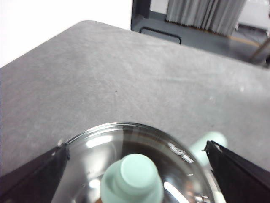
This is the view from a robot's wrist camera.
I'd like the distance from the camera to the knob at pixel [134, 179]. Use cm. Approximately 13.2 cm.
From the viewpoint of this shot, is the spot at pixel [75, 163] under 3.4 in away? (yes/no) No
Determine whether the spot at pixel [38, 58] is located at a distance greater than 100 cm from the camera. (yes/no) No
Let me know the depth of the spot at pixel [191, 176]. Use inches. Looks like 7.3 in.
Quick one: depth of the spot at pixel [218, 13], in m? The camera is 2.884 m from the spot at pixel [218, 13].
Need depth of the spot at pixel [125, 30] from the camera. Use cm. Around 76.4 cm.
